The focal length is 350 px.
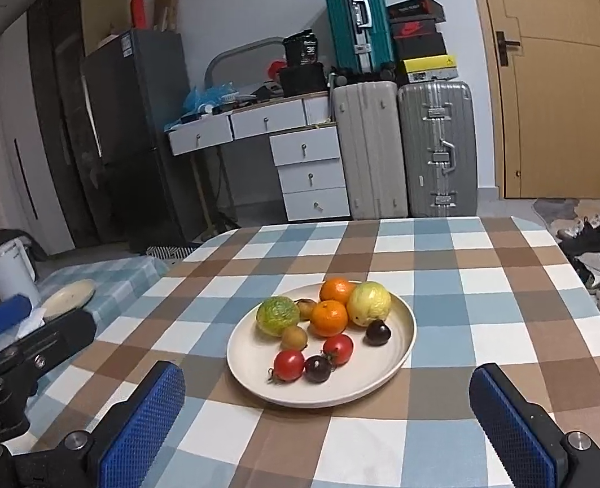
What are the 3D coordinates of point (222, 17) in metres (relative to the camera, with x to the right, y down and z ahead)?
(-0.596, -1.670, 2.116)

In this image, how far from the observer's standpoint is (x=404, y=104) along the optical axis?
1.630 m

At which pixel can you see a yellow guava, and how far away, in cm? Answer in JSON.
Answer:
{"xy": [369, 304], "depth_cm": 36.9}

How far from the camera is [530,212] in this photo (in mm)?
1882

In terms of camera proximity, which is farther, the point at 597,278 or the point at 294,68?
the point at 294,68

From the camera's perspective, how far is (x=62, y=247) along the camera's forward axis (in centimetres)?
292.2

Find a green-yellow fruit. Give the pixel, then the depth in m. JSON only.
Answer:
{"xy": [277, 316], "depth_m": 0.385}

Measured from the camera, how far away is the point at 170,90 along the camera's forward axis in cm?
213.2

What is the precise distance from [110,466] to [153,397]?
0.092 feet

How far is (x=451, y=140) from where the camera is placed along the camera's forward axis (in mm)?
1600

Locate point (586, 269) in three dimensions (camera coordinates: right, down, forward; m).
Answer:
(1.110, 0.076, 1.009)

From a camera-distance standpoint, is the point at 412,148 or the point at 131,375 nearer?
the point at 131,375

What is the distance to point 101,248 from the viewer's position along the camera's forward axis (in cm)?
273.2

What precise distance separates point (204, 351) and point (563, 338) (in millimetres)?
434

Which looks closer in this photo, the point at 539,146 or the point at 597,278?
the point at 597,278

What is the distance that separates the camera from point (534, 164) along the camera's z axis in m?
2.041

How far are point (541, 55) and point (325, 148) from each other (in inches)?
67.62

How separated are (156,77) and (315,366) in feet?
7.602

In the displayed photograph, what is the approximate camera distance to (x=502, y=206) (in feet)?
6.825
